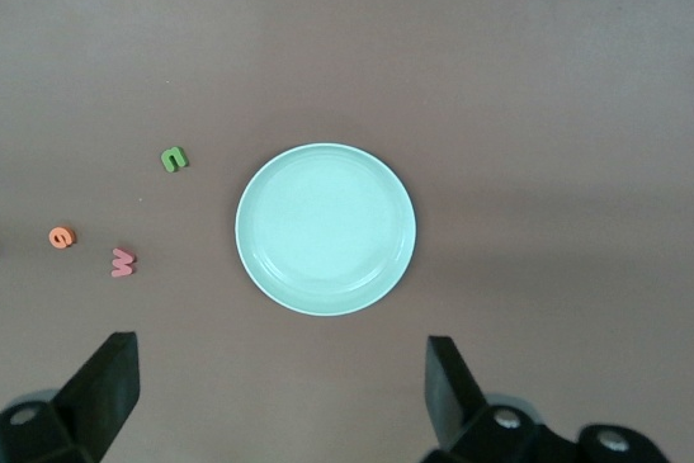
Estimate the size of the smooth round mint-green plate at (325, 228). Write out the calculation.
Physical size ≈ 19.9 cm
Edge pixels: (236, 229), (415, 229)
Size in the image = 415 − 236 = 179 px
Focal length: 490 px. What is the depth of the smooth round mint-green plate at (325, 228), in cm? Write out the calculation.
Distance = focal length × physical size ÷ size in the image = 490 × 19.9 ÷ 179 = 54.5 cm
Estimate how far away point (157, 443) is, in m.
0.629
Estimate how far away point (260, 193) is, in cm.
55.0
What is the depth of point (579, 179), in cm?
54.4
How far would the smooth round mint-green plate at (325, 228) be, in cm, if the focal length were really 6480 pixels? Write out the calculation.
Distance = focal length × physical size ÷ size in the image = 6480 × 19.9 ÷ 179 = 720.4 cm
